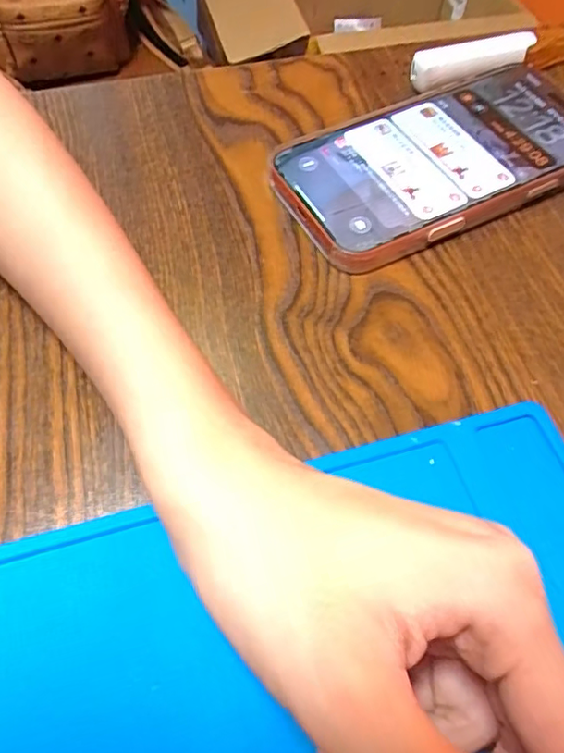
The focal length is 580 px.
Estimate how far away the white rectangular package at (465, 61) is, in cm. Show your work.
Edges: (409, 74), (537, 37)
Actual size ≈ 7.4 cm
Apparent size = √((537 − 409)² + (74 − 37)²) = 133 px
Depth = focal length × actual size / apparent size = 580 × 7.4 / 133 = 32.3 cm
